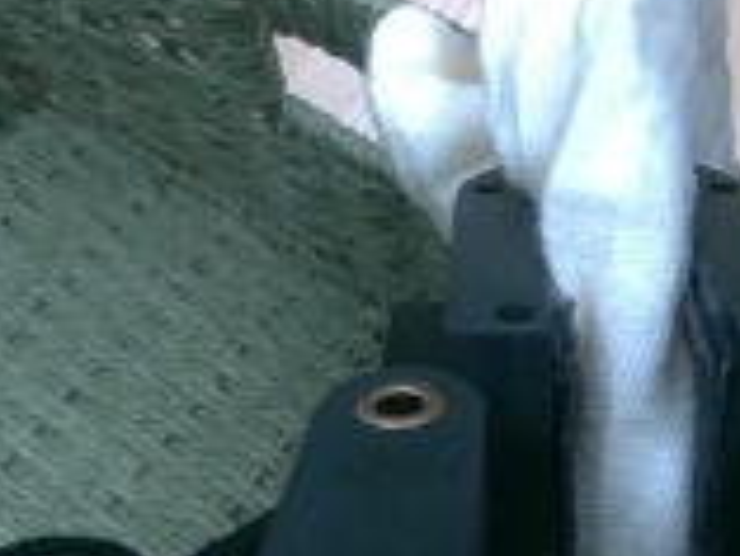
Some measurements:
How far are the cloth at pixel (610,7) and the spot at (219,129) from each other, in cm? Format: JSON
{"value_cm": 15.2}

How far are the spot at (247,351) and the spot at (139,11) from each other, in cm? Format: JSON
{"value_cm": 8.7}

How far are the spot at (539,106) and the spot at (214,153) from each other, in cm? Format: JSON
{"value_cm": 16.2}

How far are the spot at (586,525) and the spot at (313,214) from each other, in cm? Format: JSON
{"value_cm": 15.8}

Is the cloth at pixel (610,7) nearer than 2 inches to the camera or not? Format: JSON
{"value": false}

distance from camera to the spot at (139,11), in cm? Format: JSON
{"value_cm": 21.1}

